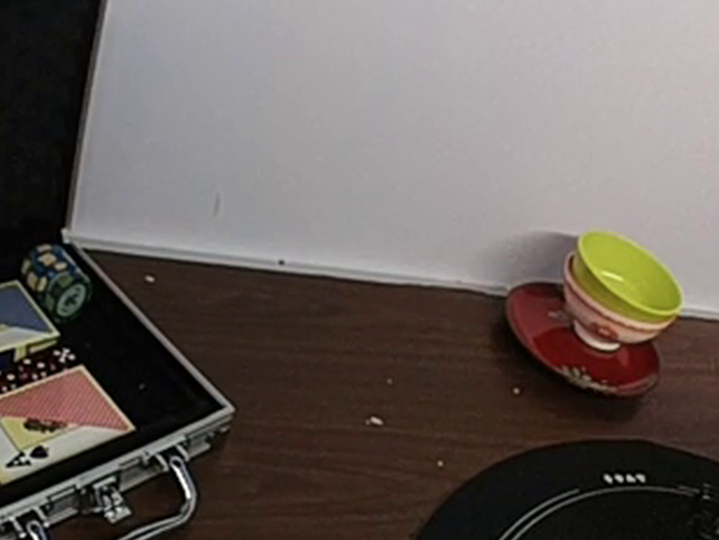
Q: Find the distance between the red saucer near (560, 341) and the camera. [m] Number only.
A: 0.686
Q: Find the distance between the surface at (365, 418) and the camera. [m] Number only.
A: 0.547
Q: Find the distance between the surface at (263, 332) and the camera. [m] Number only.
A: 0.594
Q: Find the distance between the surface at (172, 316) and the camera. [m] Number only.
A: 0.579
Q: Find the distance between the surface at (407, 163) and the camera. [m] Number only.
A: 0.673
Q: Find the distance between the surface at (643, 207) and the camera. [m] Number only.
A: 0.760
